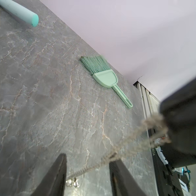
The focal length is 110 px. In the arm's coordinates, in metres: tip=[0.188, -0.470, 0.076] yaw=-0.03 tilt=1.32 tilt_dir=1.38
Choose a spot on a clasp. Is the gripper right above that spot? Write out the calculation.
Clasp: pixel (72, 182)
Going straight down, the gripper lands at: (86, 158)
Error right in the image ≈ 0.017 m, ignoring height (the point only appears left of the landing spot because of the viewpoint)
Error up in the image ≈ -0.005 m
Image right, in the arm's axes = (cos(yaw), sin(yaw)) = (cos(-0.03), sin(-0.03)) = (1.000, -0.030)
Image up, in the arm's axes = (-sin(yaw), cos(yaw)) = (0.030, 1.000)
Move = error right × image right + error up × image up = 0.017 × (1.000, -0.030) + (-0.005) × (0.030, 1.000) = (0.017, -0.006) m
Goal = tip + move = (0.188, -0.470) + (0.017, -0.006) = (0.205, -0.476) m
Length of the move = √(0.017² + (-0.006)²) = 0.018 m
Lined up (within 0.02 m)? 0.018 < 0.02, so yes
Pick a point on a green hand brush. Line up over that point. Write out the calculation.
Green hand brush: pixel (104, 76)
Going straight down, the gripper lands at: (86, 158)
Error right in the image ≈ 0.093 m
Error up in the image ≈ 0.245 m
Image right, in the arm's axes = (cos(yaw), sin(yaw)) = (cos(-0.03), sin(-0.03)) = (1.000, -0.030)
Image up, in the arm's axes = (-sin(yaw), cos(yaw)) = (0.030, 1.000)
Move = error right × image right + error up × image up = 0.093 × (1.000, -0.030) + 0.245 × (0.030, 1.000) = (0.100, 0.242) m
Goal = tip + move = (0.188, -0.470) + (0.100, 0.242) = (0.288, -0.228) m
Length of the move = √(0.100² + 0.242²) = 0.262 m
Lined up already (within 0.02 m)? 0.262 ≥ 0.02, so no
